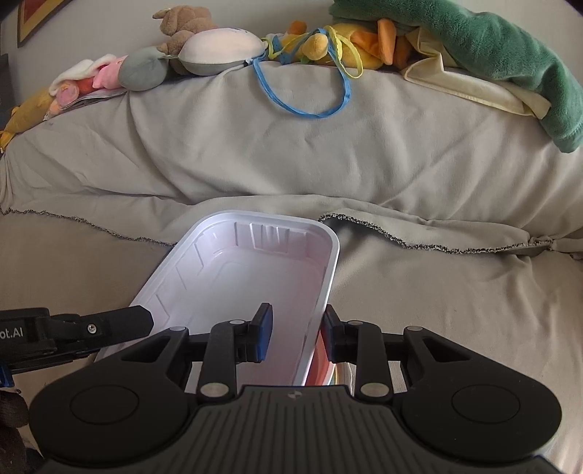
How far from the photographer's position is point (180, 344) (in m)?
0.08

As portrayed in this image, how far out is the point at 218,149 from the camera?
0.48m

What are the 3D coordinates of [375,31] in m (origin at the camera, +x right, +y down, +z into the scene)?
(0.136, -0.364, 0.340)

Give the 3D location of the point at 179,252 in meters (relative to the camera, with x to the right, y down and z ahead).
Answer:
(-0.078, 0.004, 0.170)

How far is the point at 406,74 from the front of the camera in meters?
0.36

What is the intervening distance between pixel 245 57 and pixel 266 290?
460 mm

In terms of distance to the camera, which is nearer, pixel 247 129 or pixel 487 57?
pixel 487 57

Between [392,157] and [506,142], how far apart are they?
0.24 m

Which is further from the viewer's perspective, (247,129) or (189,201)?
(189,201)

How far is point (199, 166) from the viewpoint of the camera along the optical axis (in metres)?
0.49

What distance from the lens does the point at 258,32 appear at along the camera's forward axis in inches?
19.76

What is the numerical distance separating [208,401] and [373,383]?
0.131ft

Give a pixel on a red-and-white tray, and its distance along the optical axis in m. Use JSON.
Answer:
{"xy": [255, 270], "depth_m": 0.191}

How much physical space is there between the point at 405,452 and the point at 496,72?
50.0 centimetres

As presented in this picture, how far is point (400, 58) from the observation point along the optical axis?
1.218ft

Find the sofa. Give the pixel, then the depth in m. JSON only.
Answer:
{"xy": [456, 310], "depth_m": 0.322}

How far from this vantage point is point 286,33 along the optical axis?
46.1 cm

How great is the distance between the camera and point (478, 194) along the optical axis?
17.16 inches

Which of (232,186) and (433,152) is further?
(232,186)
